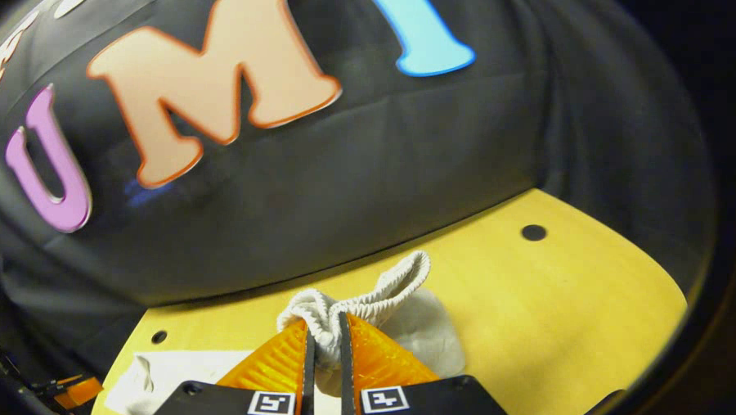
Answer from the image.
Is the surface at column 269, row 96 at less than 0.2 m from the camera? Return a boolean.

False

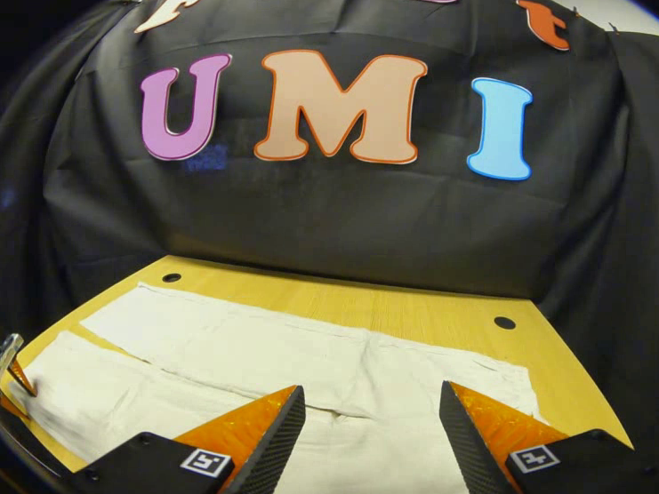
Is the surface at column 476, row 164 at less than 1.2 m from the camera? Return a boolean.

True

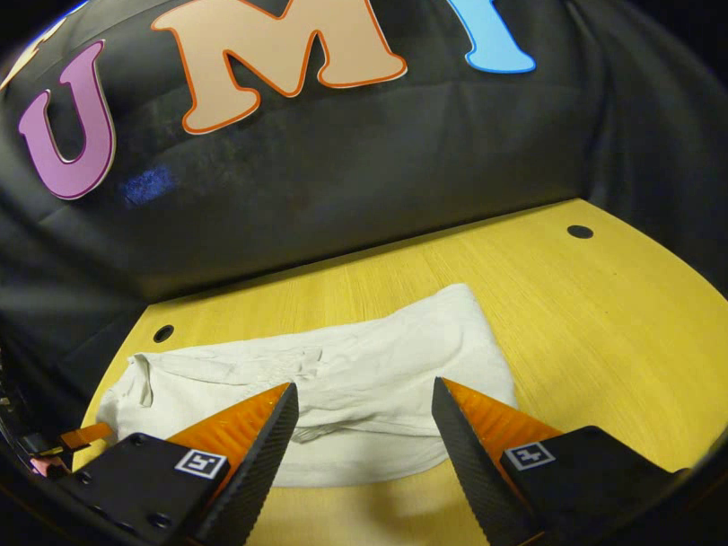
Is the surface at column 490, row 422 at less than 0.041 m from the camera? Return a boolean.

False

